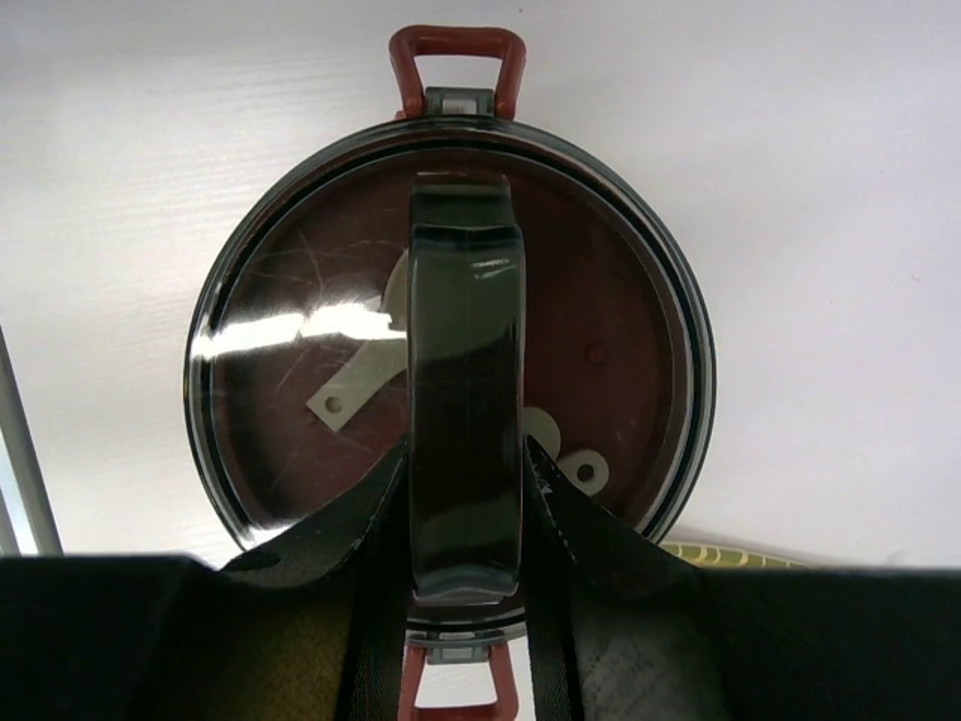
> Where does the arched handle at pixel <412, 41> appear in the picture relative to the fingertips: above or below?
above
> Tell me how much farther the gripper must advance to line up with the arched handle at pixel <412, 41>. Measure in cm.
8.9
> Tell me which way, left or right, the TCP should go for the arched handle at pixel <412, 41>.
left
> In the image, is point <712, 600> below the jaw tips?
yes
